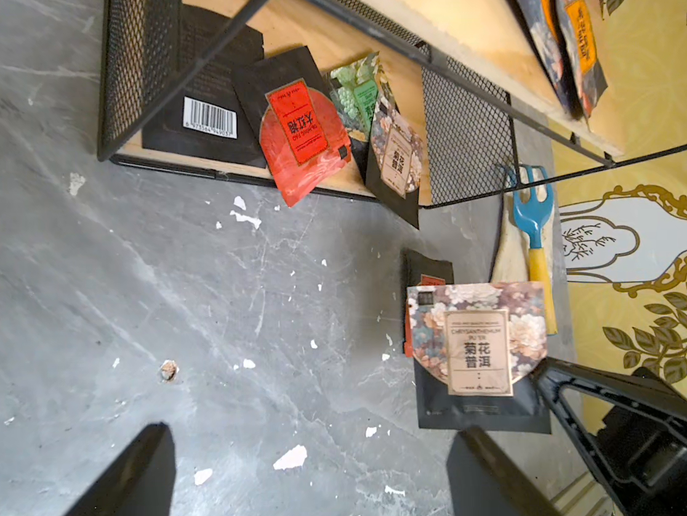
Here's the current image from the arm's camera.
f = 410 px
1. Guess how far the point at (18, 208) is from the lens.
17.7 cm
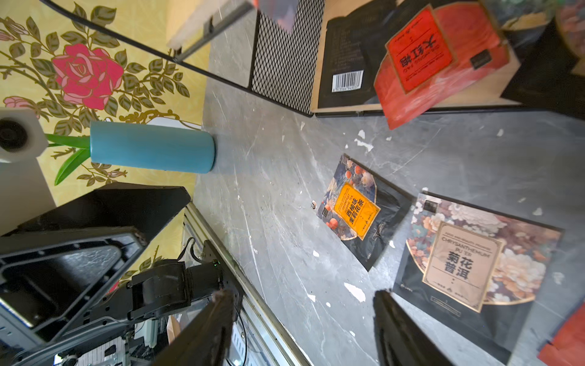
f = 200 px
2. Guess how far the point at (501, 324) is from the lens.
13.7 cm
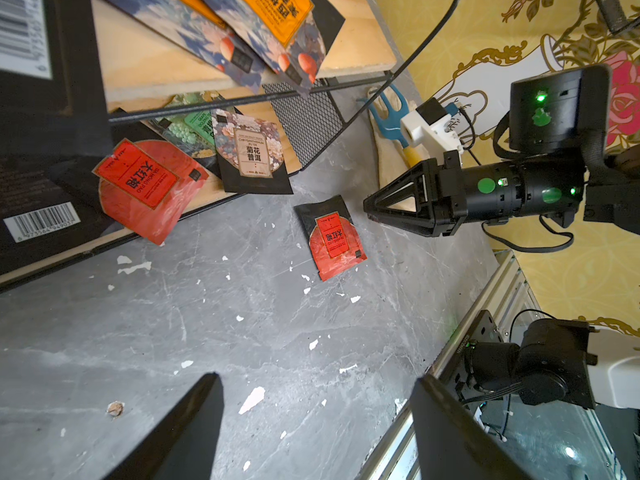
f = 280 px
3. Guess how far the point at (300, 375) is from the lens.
28.5 cm
